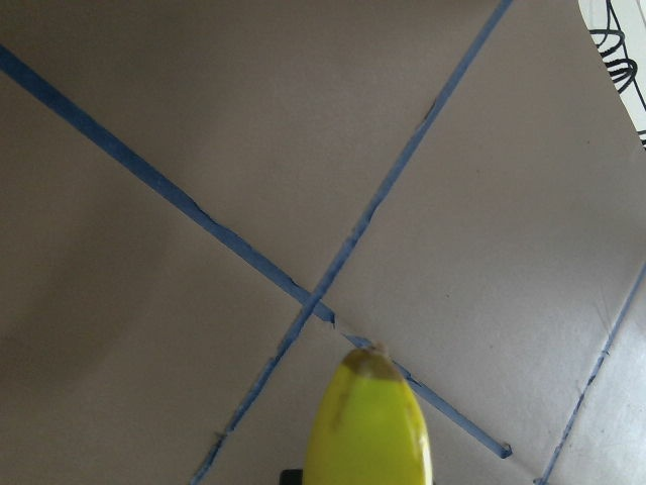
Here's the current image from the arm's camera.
How far is the spot at pixel column 262, row 430 from where the picture was taken?
Options: 32.2 cm | 70.5 cm
32.2 cm
What's the distance from my viewpoint to the spot at pixel column 477, row 461?
Options: 71.5 cm | 43.0 cm
43.0 cm
Camera distance of the spot at pixel column 237, row 191?
Options: 13.1 cm | 19.8 cm | 30.0 cm | 8.6 cm
30.0 cm
Along the camera's optical axis, how much farther is the spot at pixel column 397, row 153 than the spot at pixel column 83, row 66?
Options: 10.5 cm | 15.4 cm
10.5 cm
Would the spot at pixel column 623, row 331 be more than 100 cm from the camera in this shot?
Options: Yes | No
No
